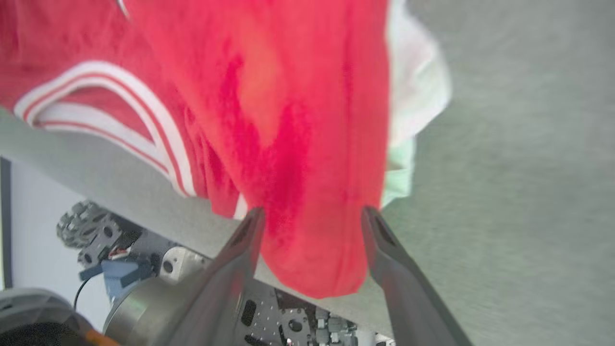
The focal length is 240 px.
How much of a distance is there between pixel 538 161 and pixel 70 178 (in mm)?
384

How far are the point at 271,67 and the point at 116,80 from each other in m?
0.135

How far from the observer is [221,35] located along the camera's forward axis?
0.431 feet

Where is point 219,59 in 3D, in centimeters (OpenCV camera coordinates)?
(-5.1, -6.5, 13.6)

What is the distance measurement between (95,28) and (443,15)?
0.241 metres

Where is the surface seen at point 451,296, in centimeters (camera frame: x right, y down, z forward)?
(9.5, 8.2, 15.2)

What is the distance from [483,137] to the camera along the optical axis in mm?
130

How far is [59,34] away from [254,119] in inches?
7.59

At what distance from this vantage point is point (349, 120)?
4.75 inches

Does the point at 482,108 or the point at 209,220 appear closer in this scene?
the point at 482,108

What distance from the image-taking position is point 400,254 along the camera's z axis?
0.076 meters

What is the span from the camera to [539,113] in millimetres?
119

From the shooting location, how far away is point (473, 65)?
0.124 meters

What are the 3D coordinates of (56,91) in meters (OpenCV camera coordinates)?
(-0.209, -0.068, 0.186)

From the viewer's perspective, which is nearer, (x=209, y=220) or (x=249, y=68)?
(x=249, y=68)

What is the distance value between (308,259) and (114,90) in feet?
0.644

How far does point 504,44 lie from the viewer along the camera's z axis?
0.116 metres

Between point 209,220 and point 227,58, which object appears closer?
point 227,58

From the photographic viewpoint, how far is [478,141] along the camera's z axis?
0.429 feet

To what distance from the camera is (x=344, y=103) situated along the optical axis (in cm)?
11.9

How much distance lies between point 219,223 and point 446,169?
0.538 ft
